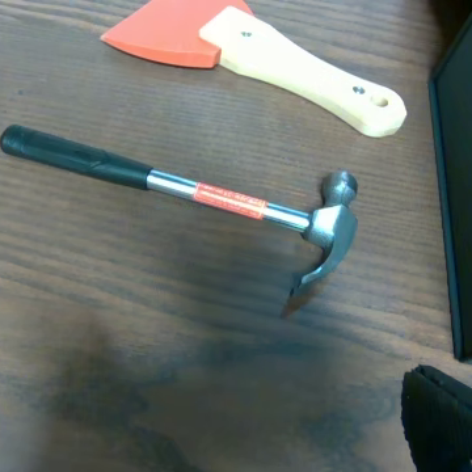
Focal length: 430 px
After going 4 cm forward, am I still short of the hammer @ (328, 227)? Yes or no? Yes
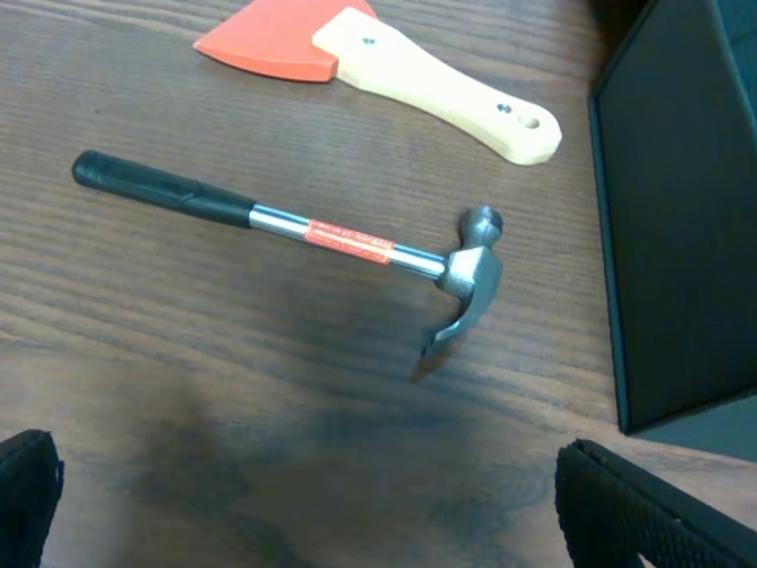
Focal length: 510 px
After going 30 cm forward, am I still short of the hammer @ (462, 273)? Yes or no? No
